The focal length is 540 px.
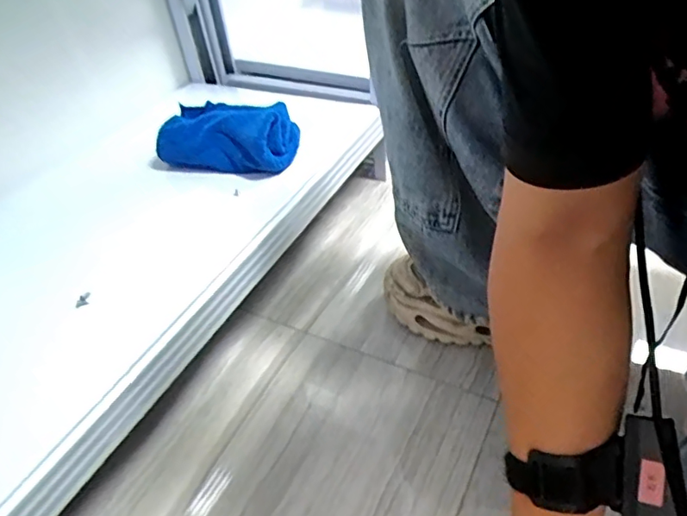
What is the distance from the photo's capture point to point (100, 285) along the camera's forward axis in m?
0.937

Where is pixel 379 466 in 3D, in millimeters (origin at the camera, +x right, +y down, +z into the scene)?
(38, 219, 565)

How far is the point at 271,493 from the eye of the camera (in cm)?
55.4

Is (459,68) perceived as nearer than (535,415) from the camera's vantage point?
No

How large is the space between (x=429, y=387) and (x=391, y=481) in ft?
0.402

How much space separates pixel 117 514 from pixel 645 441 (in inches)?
19.24

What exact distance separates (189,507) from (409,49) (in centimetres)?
48.5

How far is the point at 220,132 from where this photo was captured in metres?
0.733

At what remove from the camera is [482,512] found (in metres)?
0.520

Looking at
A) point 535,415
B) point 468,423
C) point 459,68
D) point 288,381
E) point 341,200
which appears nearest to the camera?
point 535,415

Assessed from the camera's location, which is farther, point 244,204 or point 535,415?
point 244,204

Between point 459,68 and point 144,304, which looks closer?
point 459,68

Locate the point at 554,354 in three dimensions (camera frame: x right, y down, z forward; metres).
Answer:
(0.126, 0.057, 0.321)

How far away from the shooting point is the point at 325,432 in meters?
0.600

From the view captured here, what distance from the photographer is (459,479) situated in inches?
21.59

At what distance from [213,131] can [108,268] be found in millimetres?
344

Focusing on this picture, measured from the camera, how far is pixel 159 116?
3.433 feet

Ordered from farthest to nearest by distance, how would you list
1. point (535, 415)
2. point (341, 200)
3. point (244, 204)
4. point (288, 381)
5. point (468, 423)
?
point (341, 200) → point (244, 204) → point (288, 381) → point (468, 423) → point (535, 415)

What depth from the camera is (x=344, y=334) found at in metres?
0.701

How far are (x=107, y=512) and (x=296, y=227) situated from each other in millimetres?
380

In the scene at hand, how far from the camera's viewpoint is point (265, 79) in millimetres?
1067

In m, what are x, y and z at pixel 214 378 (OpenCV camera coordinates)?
(-0.160, 0.149, 0.668)

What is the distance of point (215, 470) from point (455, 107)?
1.443 ft
